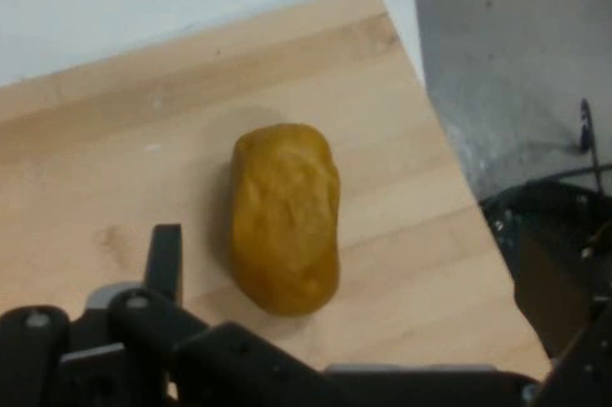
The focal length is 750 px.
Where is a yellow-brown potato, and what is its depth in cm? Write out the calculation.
Position in the image: (286, 178)
Opposite edges: (284, 314), (286, 125)
Size in pixels = √((286 - 284)² + (314 - 125)²) = 189 px
Real size ≈ 8.8 cm
Distance = focal length × real size / size in pixels = 750 × 8.8 / 189 = 34.9 cm
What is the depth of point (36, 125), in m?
0.394
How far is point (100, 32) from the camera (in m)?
0.431
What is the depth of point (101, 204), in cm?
38.4
